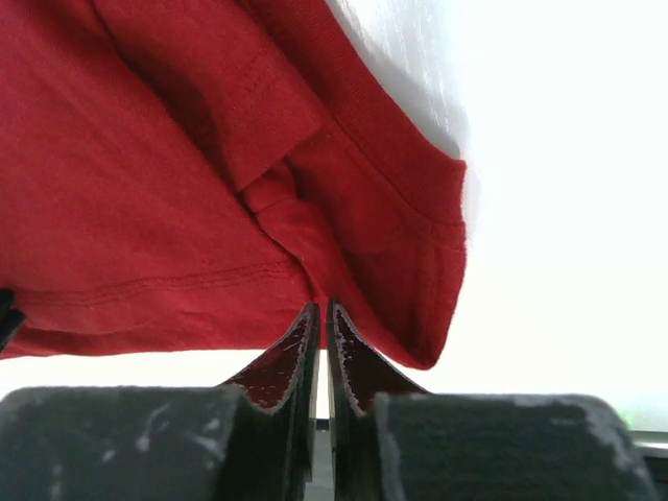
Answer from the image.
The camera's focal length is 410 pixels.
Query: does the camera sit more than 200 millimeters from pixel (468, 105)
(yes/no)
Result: No
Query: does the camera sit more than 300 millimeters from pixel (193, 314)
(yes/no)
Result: No
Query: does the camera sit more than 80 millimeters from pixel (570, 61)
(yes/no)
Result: Yes
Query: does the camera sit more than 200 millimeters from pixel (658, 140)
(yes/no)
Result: No
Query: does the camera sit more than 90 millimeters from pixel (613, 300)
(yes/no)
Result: Yes
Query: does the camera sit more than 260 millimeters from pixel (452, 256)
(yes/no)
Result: No
